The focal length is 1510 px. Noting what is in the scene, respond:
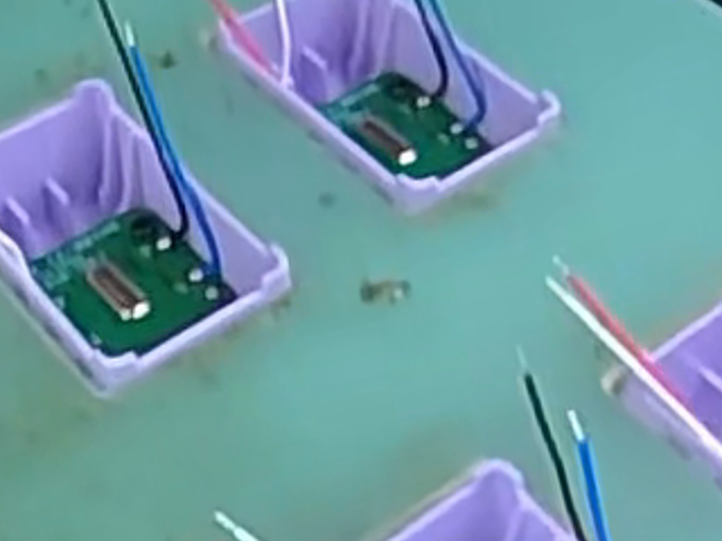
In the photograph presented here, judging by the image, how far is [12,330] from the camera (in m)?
0.123

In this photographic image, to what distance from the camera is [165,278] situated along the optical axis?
0.139 m

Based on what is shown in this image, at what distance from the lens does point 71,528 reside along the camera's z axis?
11.2 cm

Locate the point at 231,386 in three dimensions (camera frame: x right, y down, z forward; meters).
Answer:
(-0.010, 0.009, 0.122)

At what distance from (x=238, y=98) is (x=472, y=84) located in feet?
0.077

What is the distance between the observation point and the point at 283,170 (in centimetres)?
13.9

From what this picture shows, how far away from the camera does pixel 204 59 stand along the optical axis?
0.484 ft

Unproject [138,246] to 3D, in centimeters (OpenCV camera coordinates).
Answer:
(-2.1, -0.2, 14.1)

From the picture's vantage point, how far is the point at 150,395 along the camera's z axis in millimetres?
120

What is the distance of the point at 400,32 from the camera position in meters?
0.157

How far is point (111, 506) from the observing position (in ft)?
0.372

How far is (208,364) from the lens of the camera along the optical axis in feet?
0.403

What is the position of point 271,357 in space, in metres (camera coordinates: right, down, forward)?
(-0.007, 0.007, 0.124)
